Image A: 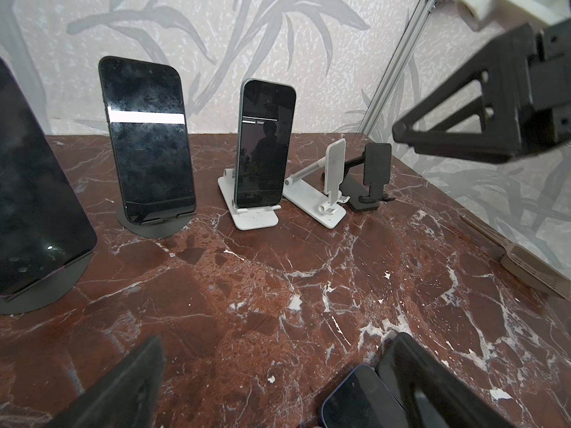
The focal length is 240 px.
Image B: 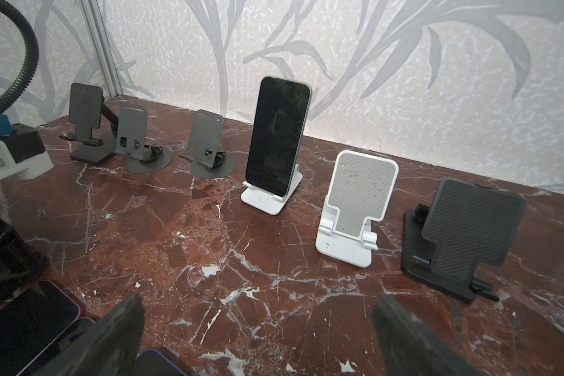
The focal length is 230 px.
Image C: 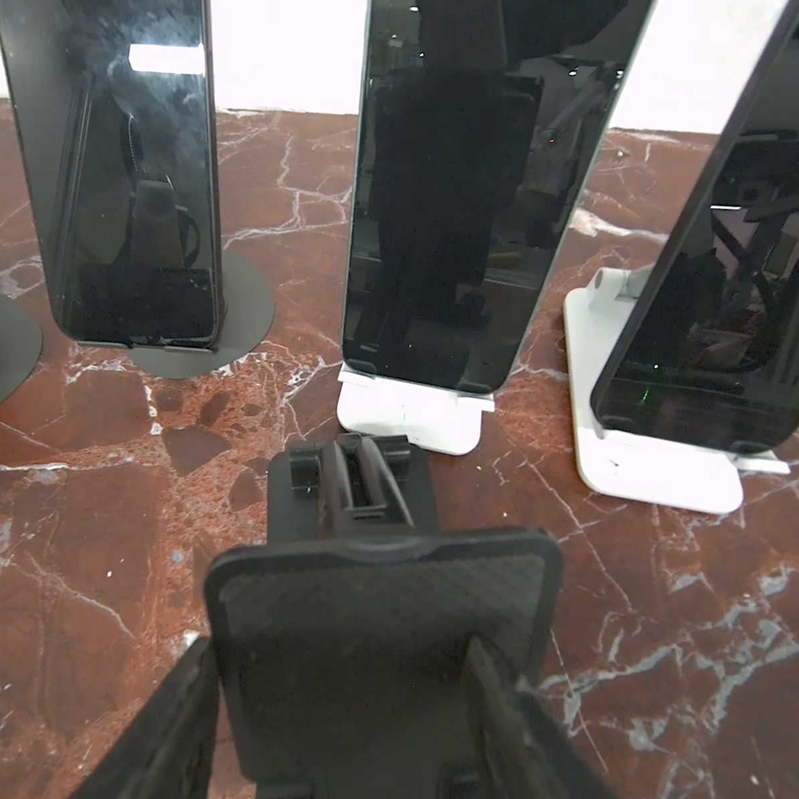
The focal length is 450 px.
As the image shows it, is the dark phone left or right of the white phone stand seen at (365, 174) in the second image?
left

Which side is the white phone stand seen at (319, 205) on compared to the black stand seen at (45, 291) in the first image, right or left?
right

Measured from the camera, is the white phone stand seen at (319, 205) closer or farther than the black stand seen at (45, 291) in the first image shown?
farther

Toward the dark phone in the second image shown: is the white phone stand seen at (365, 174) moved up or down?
down

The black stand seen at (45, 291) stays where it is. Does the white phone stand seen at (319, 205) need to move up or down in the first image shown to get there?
down

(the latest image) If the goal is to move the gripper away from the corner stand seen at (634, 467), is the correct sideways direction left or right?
left

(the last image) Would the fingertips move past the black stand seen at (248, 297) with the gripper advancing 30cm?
Yes

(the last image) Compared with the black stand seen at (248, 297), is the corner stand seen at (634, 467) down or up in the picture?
down

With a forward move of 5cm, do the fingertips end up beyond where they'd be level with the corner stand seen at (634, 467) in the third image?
No

